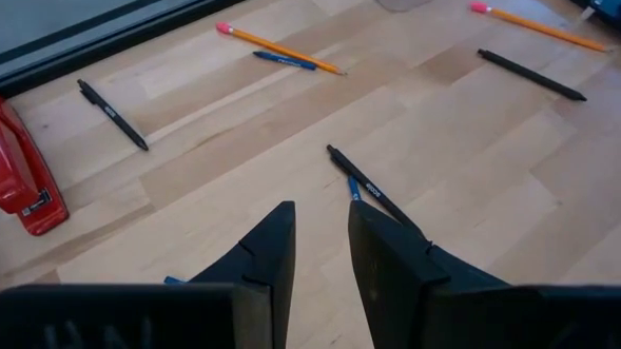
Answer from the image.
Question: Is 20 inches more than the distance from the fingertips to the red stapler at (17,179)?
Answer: Yes.

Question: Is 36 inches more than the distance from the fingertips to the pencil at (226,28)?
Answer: Yes.

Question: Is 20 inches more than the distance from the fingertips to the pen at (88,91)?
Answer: Yes.

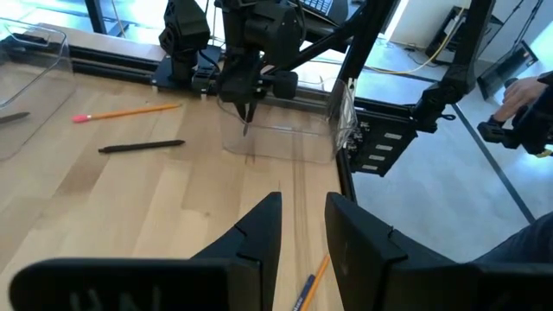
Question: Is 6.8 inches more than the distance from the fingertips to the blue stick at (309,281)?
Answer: No.

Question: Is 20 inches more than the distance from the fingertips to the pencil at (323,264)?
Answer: Yes.

